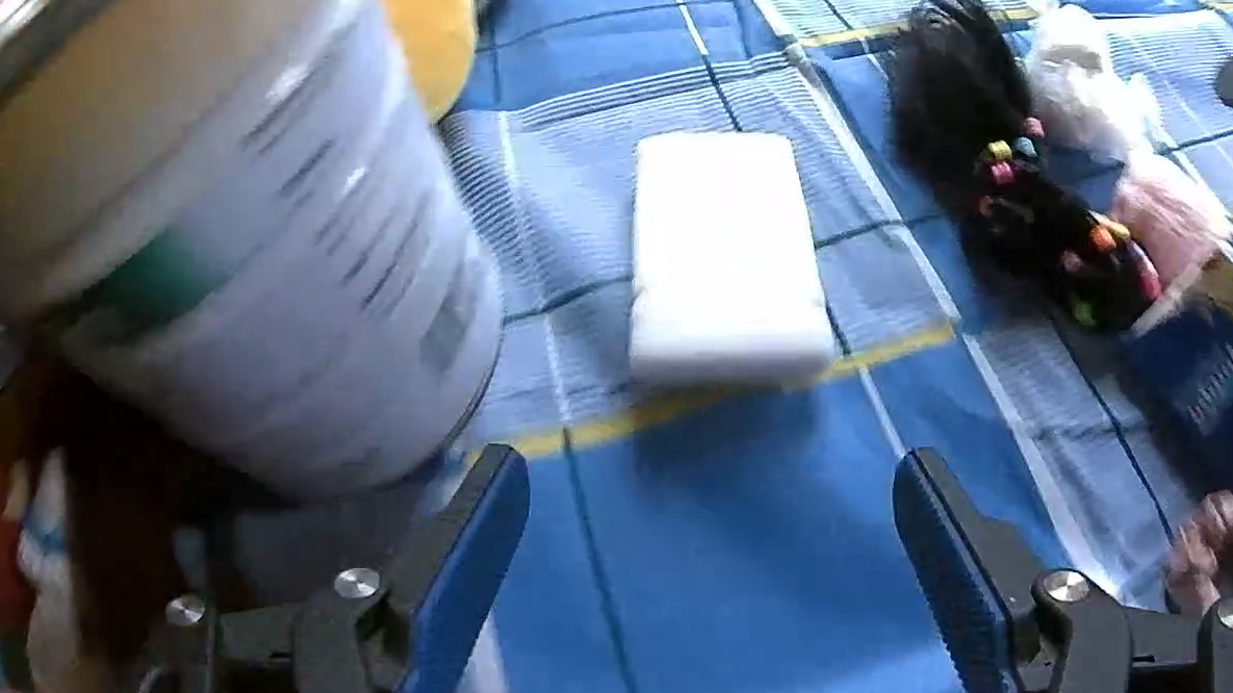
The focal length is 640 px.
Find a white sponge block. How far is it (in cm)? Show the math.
Location: (725, 253)
Opposite edges: (632, 261), (815, 255)
Span in the image = sqrt((815 - 632)^2 + (261 - 255)^2) = 183 px
True span: about 5.6 cm
Depth = focal length * true span / span in the image = 640 * 5.6 / 183 = 19.6 cm
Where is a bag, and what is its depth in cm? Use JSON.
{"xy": [1079, 76], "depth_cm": 23.2}
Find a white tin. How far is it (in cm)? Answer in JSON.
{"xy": [194, 232], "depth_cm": 8.4}
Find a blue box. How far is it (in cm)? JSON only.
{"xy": [1225, 390], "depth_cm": 15.3}
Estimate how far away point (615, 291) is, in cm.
20.9
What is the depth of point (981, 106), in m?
0.217
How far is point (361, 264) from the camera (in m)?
0.125
